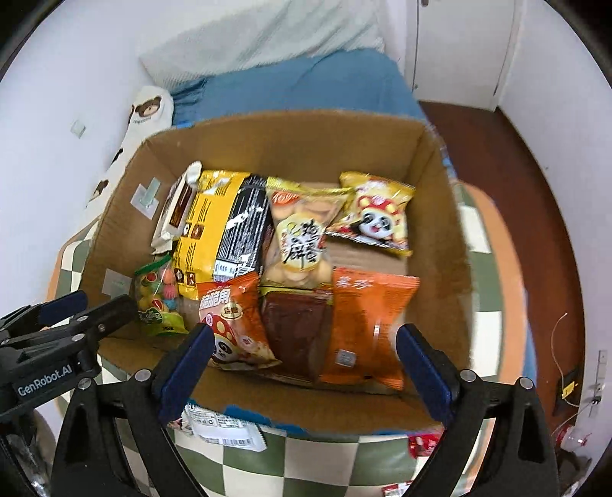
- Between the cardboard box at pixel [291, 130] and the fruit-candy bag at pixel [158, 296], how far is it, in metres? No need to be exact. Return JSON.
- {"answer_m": 0.23}
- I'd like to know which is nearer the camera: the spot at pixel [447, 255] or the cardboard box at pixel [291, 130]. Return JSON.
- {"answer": "spot at pixel [447, 255]"}
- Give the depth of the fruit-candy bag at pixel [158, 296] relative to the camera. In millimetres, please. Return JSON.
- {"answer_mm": 223}
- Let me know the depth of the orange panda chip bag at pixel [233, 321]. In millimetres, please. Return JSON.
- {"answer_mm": 190}
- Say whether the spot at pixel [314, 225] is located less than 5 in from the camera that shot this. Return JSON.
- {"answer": false}
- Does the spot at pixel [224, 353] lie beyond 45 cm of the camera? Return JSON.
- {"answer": false}
